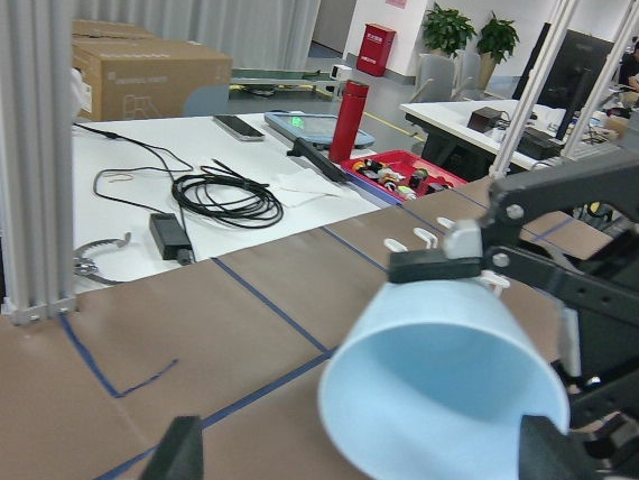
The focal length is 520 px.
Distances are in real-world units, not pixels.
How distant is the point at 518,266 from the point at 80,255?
0.740 meters

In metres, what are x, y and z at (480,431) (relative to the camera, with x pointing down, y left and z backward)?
(0.090, -0.076, -0.245)

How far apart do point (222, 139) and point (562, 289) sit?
48.93 inches

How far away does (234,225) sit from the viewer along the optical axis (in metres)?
1.010

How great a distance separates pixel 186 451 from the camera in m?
0.129

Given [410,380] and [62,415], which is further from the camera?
[62,415]

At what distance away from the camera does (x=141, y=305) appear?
0.642 meters

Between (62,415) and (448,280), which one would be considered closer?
(448,280)

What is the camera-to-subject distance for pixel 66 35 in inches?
17.63

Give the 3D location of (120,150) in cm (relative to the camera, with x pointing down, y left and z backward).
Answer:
(-19.9, 44.4, -116.2)

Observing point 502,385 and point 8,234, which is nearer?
point 502,385

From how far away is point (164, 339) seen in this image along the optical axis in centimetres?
60.3

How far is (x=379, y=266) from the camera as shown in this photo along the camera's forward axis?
0.862m

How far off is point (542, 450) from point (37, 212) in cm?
50.5

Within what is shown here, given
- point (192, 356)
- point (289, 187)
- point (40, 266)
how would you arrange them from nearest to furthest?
point (40, 266) < point (192, 356) < point (289, 187)

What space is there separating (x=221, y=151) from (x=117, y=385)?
854 mm

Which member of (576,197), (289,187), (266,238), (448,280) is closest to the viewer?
(576,197)

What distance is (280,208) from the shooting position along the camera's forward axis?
3.655 feet

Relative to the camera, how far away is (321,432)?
1.789 feet

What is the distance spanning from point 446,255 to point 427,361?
2.44 inches

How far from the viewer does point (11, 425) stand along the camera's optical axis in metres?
0.467

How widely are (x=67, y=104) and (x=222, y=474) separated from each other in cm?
36.8

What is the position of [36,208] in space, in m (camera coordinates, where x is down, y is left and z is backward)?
(-0.031, 0.272, -0.502)
